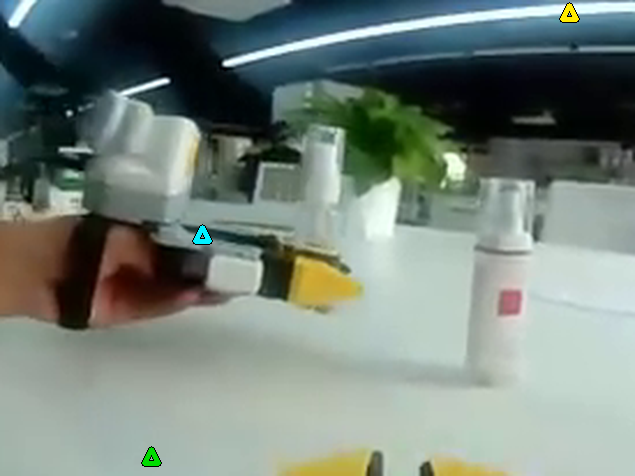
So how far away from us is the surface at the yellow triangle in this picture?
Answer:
Approximately 327.1 cm.
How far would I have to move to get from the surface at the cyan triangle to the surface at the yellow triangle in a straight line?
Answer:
Approximately 404.1 cm.
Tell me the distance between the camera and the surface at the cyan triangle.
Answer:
Approximately 31.2 cm.
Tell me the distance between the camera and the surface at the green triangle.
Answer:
Approximately 18.8 cm.
